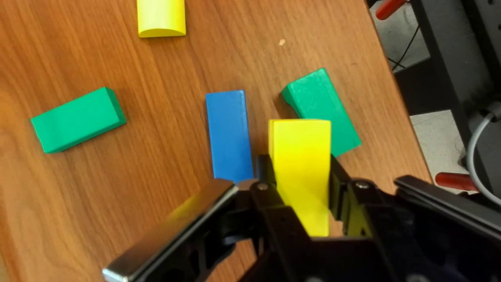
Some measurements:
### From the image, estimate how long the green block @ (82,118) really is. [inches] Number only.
2.4

